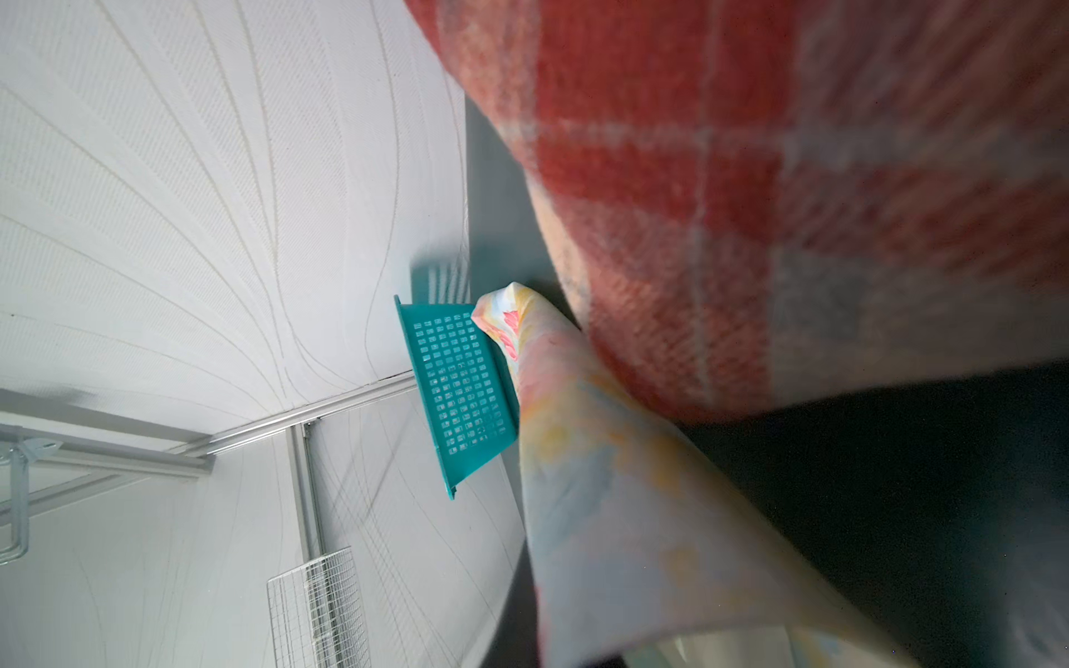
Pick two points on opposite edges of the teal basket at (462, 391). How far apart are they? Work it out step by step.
Actual span ~ 10.9 cm
Opposite edges: (421, 397), (499, 375)
Span in the image = sqrt((499 - 421)**2 + (397 - 375)**2) = 81 px
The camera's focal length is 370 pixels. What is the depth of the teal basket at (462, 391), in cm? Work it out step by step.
Depth = focal length * actual span / span in the image = 370 * 10.9 / 81 = 49.8 cm
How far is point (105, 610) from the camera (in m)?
0.666
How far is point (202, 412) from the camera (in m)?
0.662
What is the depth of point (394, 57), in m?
0.288
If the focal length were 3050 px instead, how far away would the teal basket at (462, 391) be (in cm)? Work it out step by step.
Depth = focal length * actual span / span in the image = 3050 * 10.9 / 81 = 410.4 cm
